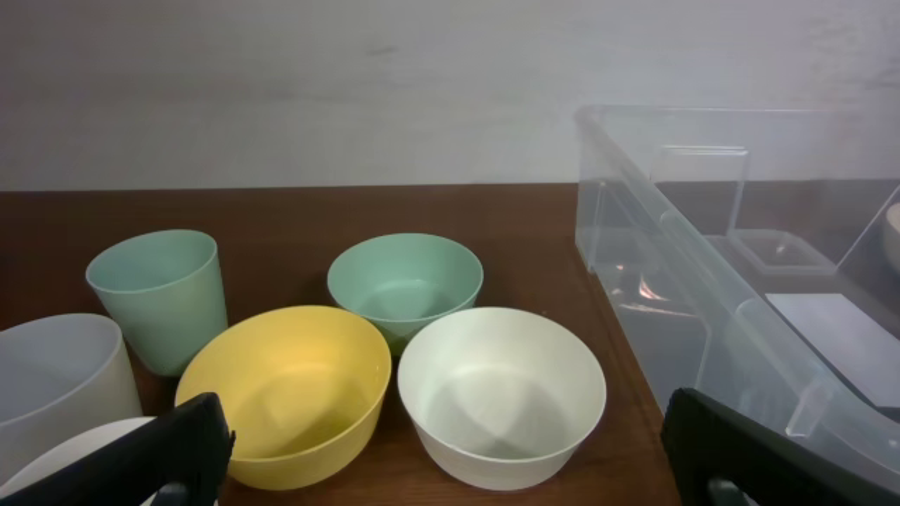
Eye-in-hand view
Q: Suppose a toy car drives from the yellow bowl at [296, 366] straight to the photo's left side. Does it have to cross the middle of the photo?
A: no
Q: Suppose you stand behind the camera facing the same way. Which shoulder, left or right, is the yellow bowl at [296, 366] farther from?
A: right
